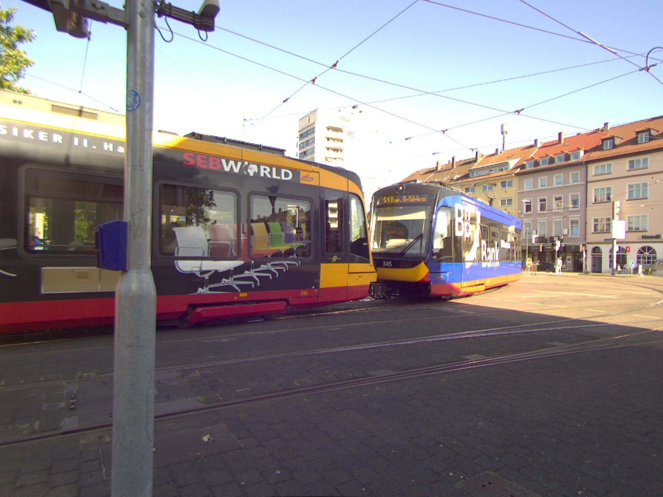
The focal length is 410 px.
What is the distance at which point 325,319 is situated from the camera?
330 inches

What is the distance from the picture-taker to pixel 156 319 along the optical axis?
7.73 m

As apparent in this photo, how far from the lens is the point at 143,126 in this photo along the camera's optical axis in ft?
5.74

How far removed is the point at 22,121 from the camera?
218 inches

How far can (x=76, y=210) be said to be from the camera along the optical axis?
796 cm

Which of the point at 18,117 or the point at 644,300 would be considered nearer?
the point at 18,117

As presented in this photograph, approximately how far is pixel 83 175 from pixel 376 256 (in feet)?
21.7

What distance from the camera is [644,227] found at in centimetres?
5067

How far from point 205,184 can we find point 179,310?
214 centimetres

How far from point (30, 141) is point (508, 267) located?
60.7ft

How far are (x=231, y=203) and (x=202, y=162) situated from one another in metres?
2.97

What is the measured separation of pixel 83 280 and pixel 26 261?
74 centimetres

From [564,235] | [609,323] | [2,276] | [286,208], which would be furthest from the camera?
[564,235]

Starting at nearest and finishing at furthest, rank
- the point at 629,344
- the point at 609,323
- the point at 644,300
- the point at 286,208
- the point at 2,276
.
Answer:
the point at 2,276
the point at 629,344
the point at 609,323
the point at 286,208
the point at 644,300

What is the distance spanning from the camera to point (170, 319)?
7118mm

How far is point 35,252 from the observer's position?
5.46 m

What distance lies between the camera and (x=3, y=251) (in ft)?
17.3

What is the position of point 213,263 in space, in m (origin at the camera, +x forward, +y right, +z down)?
(7.20, -2.11, 0.25)

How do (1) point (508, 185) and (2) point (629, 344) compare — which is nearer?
(2) point (629, 344)

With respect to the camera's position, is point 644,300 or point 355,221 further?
point 644,300

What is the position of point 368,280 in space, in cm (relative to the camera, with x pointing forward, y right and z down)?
(1007, 89, 76)

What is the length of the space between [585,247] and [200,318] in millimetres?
60976

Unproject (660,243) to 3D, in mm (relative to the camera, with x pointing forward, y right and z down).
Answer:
(49402, 38338, -532)
